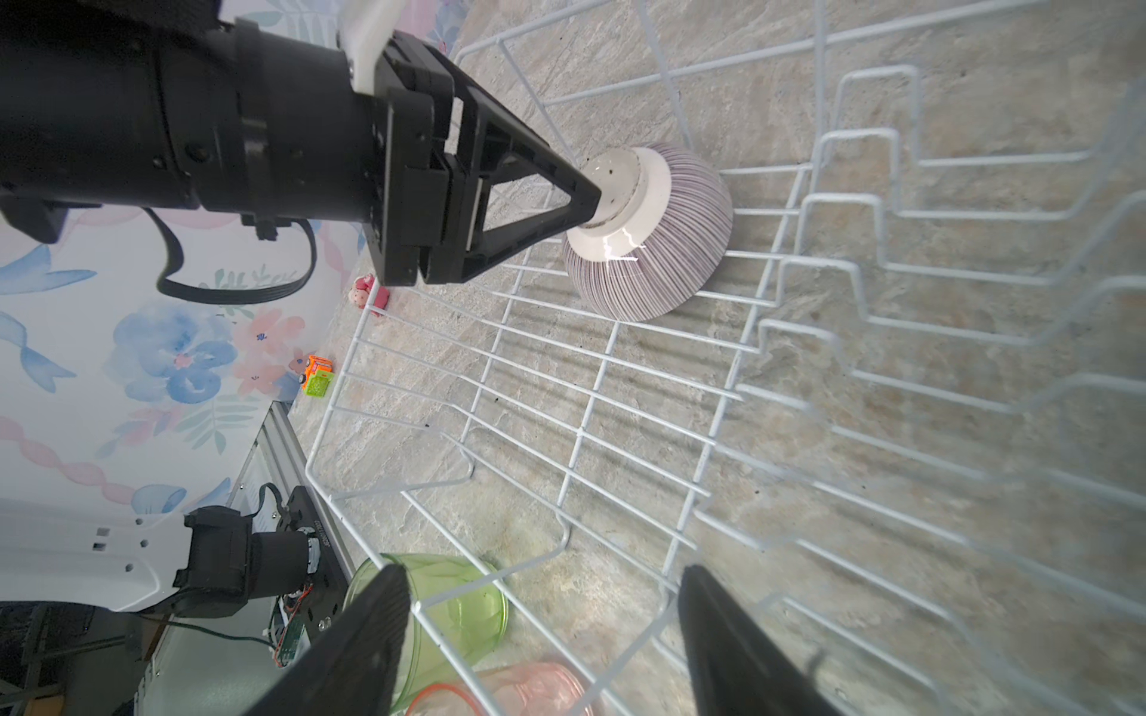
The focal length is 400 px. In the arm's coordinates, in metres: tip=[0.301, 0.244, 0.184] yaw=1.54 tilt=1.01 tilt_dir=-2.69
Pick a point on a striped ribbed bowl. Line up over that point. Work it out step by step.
Striped ribbed bowl: at (634, 287)
Where the gripper would land: (722, 552)
Gap right in the image ~ -0.015 m
Gap up in the image ~ 0.139 m
Image right, in the arm's axes = (cos(yaw), sin(yaw)) = (cos(1.54), sin(1.54)) = (0.031, 1.000)
Image up, in the arm's axes = (-sin(yaw), cos(yaw)) = (-1.000, 0.031)
Move = gap right * image right + gap up * image up = -0.015 * (0.031, 1.000) + 0.139 * (-1.000, 0.031) = (-0.139, -0.011) m
Goal = tip + move = (0.301, 0.244) + (-0.139, -0.011) = (0.162, 0.233) m
Length of the move = sqrt((-0.139)**2 + (-0.011)**2) = 0.139 m
Already lined up (within 0.02 m)? 0.139 >= 0.02, so no
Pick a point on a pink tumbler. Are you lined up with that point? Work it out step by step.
Pink tumbler: at (535, 690)
Where the gripper would land: (722, 552)
Gap right in the image ~ -0.131 m
Gap up in the image ~ -0.080 m
Image right, in the arm's axes = (cos(yaw), sin(yaw)) = (cos(1.54), sin(1.54)) = (0.031, 1.000)
Image up, in the arm's axes = (-sin(yaw), cos(yaw)) = (-1.000, 0.031)
Move = gap right * image right + gap up * image up = -0.131 * (0.031, 1.000) + (-0.080) * (-1.000, 0.031) = (0.076, -0.133) m
Goal = tip + move = (0.301, 0.244) + (0.076, -0.133) = (0.377, 0.111) m
Length of the move = sqrt(0.076**2 + (-0.133)**2) = 0.153 m
Lined up (within 0.02 m)? 0.153 >= 0.02, so no
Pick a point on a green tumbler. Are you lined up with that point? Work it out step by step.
Green tumbler: at (471, 617)
Where the gripper would land: (722, 552)
Gap right in the image ~ -0.159 m
Gap up in the image ~ -0.039 m
Image right, in the arm's axes = (cos(yaw), sin(yaw)) = (cos(1.54), sin(1.54)) = (0.031, 1.000)
Image up, in the arm's axes = (-sin(yaw), cos(yaw)) = (-1.000, 0.031)
Move = gap right * image right + gap up * image up = -0.159 * (0.031, 1.000) + (-0.039) * (-1.000, 0.031) = (0.034, -0.160) m
Goal = tip + move = (0.301, 0.244) + (0.034, -0.160) = (0.335, 0.084) m
Length of the move = sqrt(0.034**2 + (-0.160)**2) = 0.164 m
Lined up (within 0.02 m)? 0.164 >= 0.02, so no
